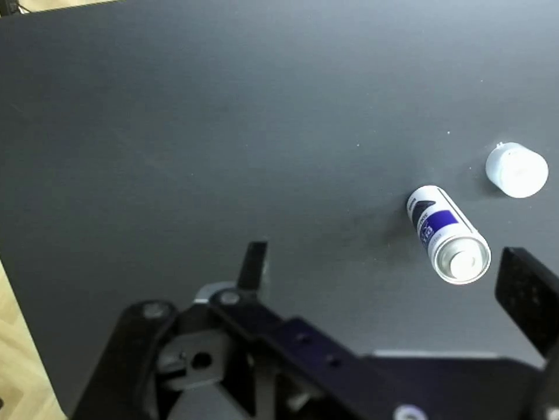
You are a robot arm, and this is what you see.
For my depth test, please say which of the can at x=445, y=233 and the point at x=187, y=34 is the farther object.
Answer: The point at x=187, y=34
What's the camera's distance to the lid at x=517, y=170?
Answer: 50.3 centimetres
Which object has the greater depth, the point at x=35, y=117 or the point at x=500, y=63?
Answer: The point at x=35, y=117
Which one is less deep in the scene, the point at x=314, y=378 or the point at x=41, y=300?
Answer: The point at x=314, y=378
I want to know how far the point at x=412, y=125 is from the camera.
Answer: 56.6 centimetres
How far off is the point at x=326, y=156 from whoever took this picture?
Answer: 59.3 centimetres
